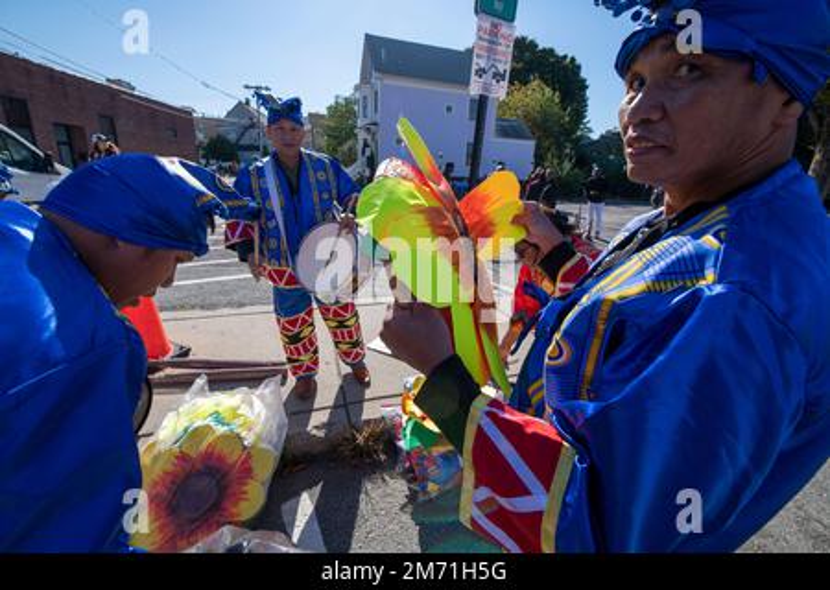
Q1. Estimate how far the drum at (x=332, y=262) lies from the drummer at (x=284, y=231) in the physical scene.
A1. 0.34 m.

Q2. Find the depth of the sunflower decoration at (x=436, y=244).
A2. 1.20 m.

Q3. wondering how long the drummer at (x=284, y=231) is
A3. 1.74 m.

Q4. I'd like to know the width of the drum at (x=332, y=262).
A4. 0.42 m.

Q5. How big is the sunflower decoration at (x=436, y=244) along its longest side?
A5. 0.71 m.

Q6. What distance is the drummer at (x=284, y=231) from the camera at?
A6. 2.93 m.

